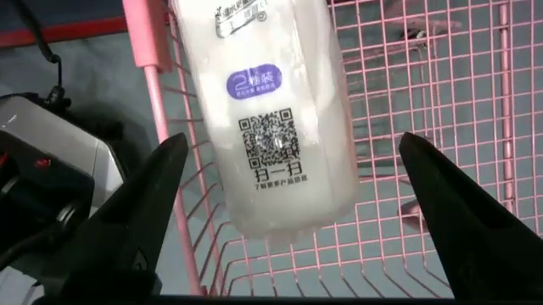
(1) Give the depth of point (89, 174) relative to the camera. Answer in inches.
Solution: roughly 25.8in
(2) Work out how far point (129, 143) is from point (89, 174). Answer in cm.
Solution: roughly 25.3cm
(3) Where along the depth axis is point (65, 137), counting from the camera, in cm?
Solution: roughly 64.2cm
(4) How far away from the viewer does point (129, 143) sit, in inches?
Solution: roughly 35.2in
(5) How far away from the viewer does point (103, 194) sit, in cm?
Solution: roughly 66.7cm
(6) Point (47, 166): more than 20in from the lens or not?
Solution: yes
